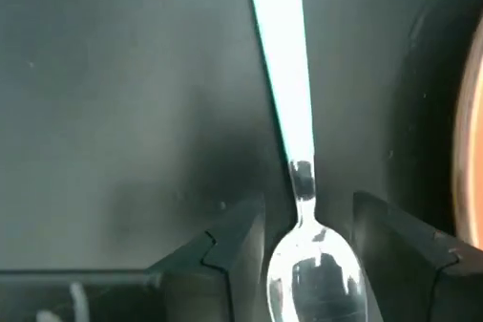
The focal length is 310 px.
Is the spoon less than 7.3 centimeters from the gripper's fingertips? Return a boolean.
True
